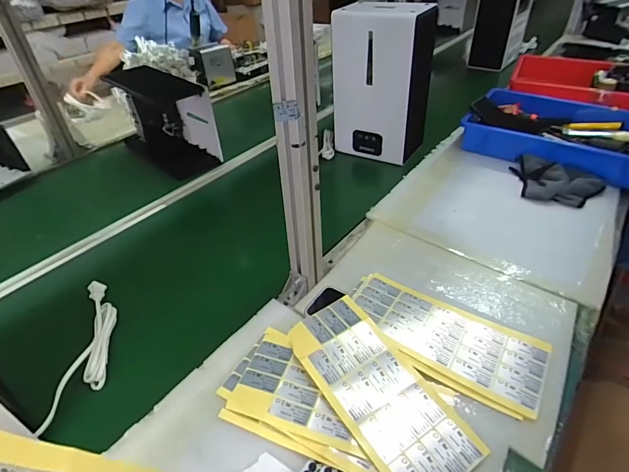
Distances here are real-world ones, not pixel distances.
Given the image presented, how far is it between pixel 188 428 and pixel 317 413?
16.5 cm

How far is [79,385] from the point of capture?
1.820ft

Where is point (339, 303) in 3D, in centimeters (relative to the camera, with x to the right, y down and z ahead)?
(4.0, 10.6, 61.5)

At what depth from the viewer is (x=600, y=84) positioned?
3.926 feet

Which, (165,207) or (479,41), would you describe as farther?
(479,41)

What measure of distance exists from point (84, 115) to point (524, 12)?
170.6 centimetres

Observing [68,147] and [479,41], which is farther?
[479,41]

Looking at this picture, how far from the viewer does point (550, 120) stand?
3.610 ft

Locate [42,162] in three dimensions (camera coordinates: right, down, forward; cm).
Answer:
(-76.7, -20.8, 109.6)

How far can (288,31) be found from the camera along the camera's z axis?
0.425 metres

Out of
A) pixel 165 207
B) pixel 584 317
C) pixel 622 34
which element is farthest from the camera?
pixel 622 34

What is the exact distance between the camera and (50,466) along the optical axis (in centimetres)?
18.2

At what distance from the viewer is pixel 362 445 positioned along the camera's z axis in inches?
18.22

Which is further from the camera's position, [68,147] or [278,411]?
[68,147]

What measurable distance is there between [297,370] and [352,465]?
141mm

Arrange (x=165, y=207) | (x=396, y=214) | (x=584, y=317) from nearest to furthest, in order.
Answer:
(x=584, y=317)
(x=396, y=214)
(x=165, y=207)

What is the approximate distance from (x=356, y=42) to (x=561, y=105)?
0.648m

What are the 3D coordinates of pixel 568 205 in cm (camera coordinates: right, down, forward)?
(53.3, -6.3, 81.7)

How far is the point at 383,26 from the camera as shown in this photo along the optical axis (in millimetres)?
846

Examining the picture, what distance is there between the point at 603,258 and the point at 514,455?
44.8 cm

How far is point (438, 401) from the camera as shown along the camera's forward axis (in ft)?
1.640

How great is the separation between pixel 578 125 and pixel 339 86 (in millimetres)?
676

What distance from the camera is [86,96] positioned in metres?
1.427
